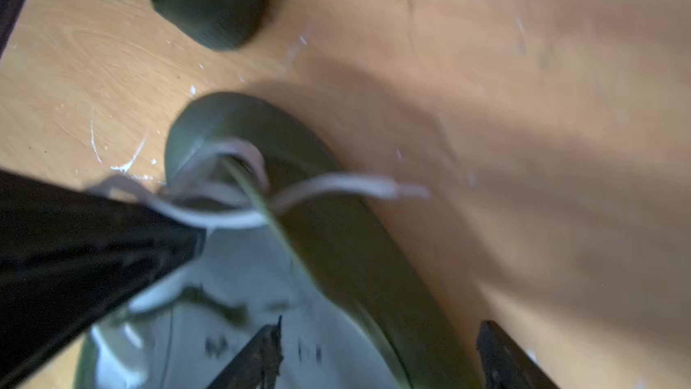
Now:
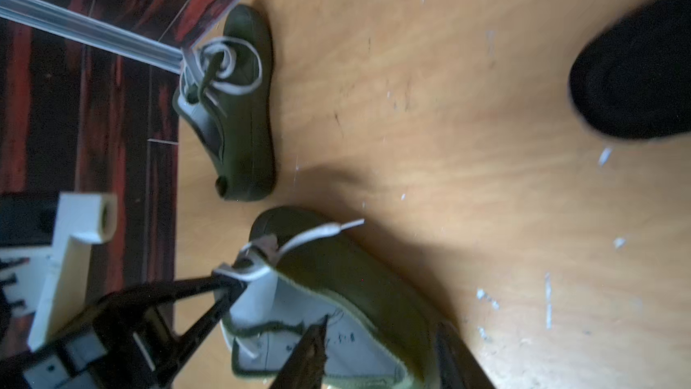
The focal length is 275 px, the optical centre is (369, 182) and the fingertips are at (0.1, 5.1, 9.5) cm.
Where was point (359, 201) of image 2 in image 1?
[392, 146]
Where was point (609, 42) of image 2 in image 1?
out of view
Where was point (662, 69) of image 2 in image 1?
out of view
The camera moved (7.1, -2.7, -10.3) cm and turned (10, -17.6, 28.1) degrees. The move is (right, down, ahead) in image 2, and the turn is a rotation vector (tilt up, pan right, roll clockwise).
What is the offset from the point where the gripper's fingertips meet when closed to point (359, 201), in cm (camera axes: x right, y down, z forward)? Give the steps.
Same point in image 1: (392, 146)
Lens distortion: small
Corrected for the turn = (392, 146) rotated by (-10, 17.6, -28.1) degrees = (468, 164)
Shift in x = 468 − 359 = 109 px
Pixels from centre = 468 − 369 = 99 px
Depth = (focal length × move right − pixels from centre × move ahead) / shift = (275 × 7.1 − 99 × (-10.3)) / 109 = (1952.5 − (-1019.7)) / 109 = 2972.2 / 109 = 27.3 cm
Right of the camera = (x − centre x) × depth / focal length = (359 − 369) × 27.3 / 275 = -1.0 cm
Down from the camera = (y − centre y) × depth / focal length = (201 − 182) × 27.3 / 275 = 1.9 cm
From the fingertips = (right, down, depth) − fingertips = (-1.0, 1.9, 27.3) − (0.1, 5.1, 9.5) = (-1.1, -3.2, 17.8) cm
Would closing now pinch that exact spot? no
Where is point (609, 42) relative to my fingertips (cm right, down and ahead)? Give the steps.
Same point in image 1: out of view, so can't triangulate
Depth by eye ≈ 15.0 cm
Right of the camera ≈ 13.1 cm
Down from the camera ≈ -7.1 cm
From the fingertips = (right, down, depth) − fingertips = (13.1, -7.1, 15.0) − (0.1, 5.1, 9.5) = (13.0, -12.2, 5.5) cm
Would closing now pinch that exact spot? no
